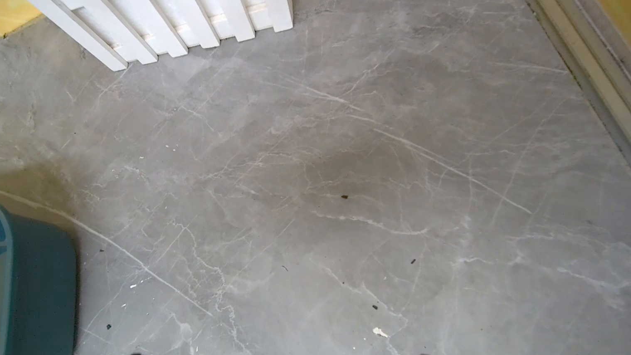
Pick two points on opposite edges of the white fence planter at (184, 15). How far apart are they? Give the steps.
True size ≈ 21.3 cm
Opposite edges: (45, 15), (292, 15)
Size in the image = 292 − 45 = 247 px
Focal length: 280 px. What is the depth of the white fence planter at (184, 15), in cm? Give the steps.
Distance from the camera = focal length × true size ÷ size in the image = 280 × 21.3 ÷ 247 = 24.1 cm
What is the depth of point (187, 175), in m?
0.26
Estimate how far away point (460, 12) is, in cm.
23.2
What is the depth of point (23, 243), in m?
0.21
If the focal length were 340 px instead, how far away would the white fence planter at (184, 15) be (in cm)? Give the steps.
Distance from the camera = focal length × true size ÷ size in the image = 340 × 21.3 ÷ 247 = 29.3 cm
